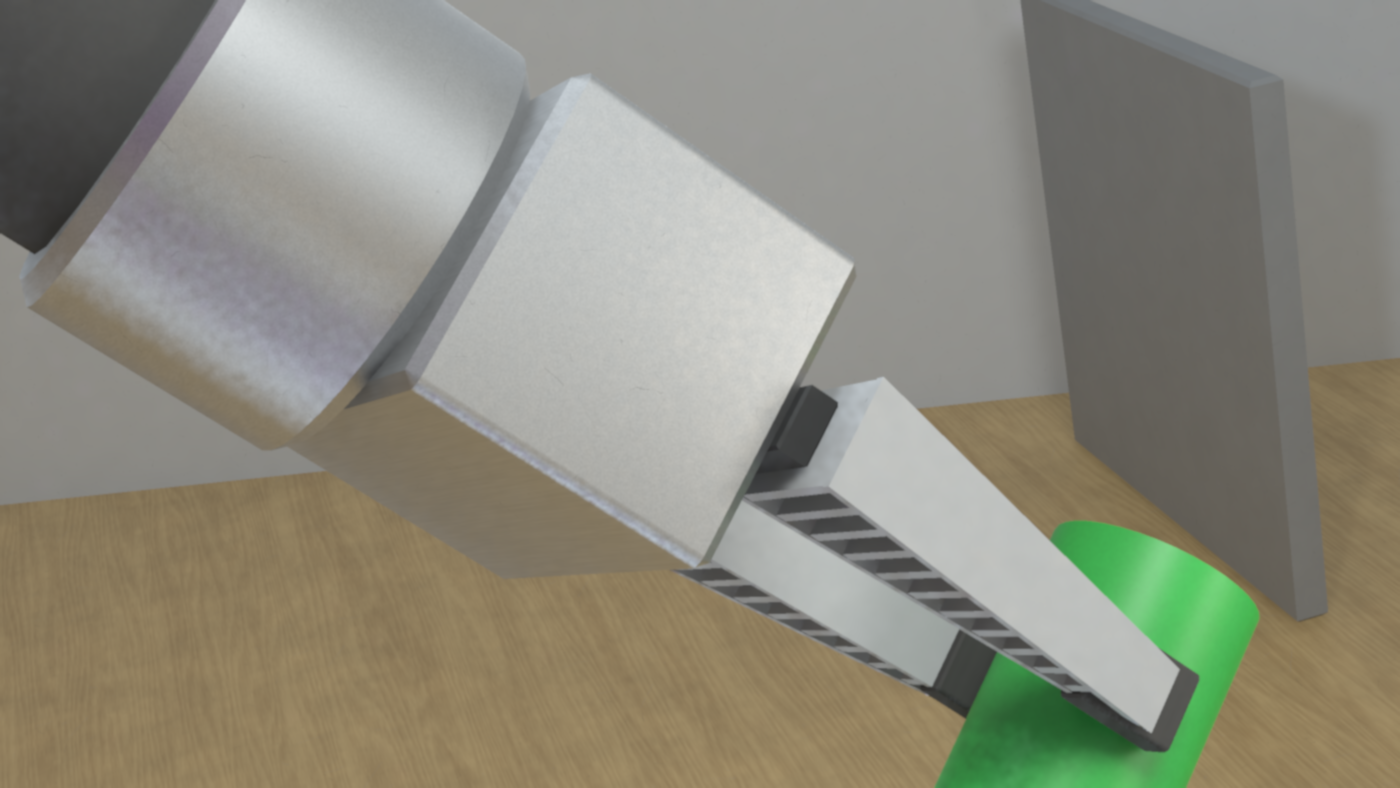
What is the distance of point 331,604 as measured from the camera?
8.183ft

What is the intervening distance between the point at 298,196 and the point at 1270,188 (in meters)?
1.718

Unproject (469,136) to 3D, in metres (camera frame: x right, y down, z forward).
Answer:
(-0.033, -0.037, 0.347)

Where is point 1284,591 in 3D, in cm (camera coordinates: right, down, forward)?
(51.6, 17.4, 211.9)

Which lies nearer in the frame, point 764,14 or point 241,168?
point 241,168

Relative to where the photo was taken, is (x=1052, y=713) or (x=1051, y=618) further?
(x=1052, y=713)

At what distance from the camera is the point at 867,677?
7.075 ft

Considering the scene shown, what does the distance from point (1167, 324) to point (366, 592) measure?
87.5 centimetres

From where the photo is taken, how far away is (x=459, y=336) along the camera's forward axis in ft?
1.102

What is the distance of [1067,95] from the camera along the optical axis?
2.315 meters

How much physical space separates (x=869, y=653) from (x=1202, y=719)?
6.3 cm

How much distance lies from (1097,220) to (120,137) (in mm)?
2045

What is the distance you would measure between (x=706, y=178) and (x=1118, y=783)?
5.04 inches

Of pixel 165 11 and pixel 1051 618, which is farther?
pixel 1051 618

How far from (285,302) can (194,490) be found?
257.7 cm

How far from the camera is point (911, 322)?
8.756ft

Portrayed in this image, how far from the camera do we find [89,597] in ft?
8.588

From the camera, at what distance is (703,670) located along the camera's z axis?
2.222 meters

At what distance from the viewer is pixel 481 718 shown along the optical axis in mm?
2210

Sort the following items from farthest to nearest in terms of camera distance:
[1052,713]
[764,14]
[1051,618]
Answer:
1. [764,14]
2. [1052,713]
3. [1051,618]

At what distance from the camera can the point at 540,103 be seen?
35.7cm

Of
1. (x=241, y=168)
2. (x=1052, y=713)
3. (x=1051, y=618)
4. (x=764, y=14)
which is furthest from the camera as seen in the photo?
(x=764, y=14)

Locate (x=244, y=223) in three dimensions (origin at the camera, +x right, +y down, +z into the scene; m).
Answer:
(-0.064, -0.024, 0.335)
